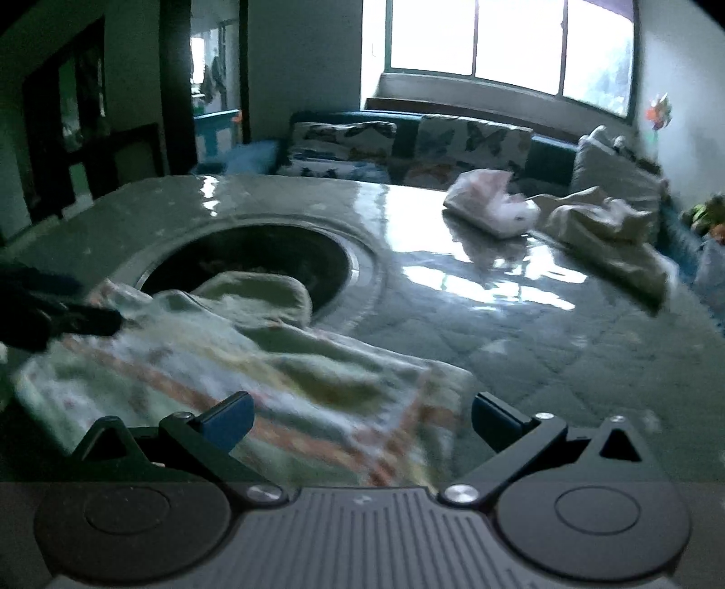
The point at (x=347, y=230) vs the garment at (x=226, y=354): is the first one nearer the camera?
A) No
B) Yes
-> A) No
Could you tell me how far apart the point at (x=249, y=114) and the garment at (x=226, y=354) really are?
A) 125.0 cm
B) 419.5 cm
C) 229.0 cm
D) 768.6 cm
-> C) 229.0 cm
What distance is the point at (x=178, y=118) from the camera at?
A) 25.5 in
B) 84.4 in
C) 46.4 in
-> B) 84.4 in
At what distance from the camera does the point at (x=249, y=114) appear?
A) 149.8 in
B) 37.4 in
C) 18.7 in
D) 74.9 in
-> D) 74.9 in
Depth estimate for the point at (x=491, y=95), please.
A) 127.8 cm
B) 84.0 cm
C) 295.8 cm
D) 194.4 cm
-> D) 194.4 cm
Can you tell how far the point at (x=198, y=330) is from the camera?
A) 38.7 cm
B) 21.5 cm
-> B) 21.5 cm
